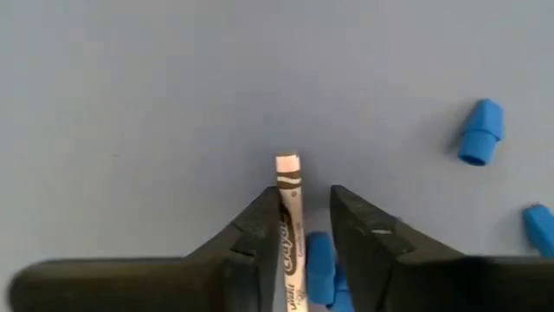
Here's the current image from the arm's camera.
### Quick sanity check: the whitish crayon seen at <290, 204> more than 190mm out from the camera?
No

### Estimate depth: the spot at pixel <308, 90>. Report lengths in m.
0.103m

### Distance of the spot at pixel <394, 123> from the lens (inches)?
4.2in

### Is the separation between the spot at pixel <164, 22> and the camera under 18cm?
Yes

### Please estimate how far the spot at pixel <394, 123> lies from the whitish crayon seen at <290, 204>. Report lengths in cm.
5.0cm

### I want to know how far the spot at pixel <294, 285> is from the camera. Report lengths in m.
0.101m

